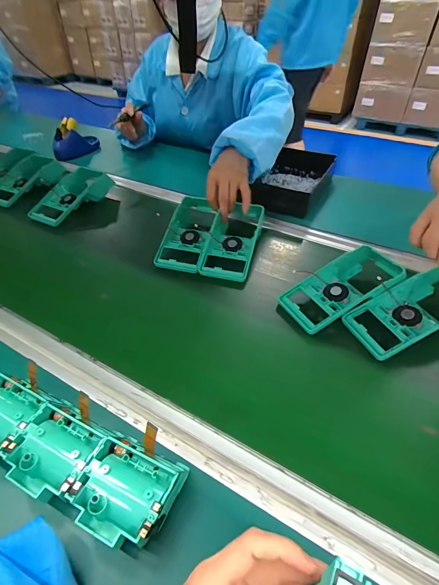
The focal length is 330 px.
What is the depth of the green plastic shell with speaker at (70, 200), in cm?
71.1
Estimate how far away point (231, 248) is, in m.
0.56
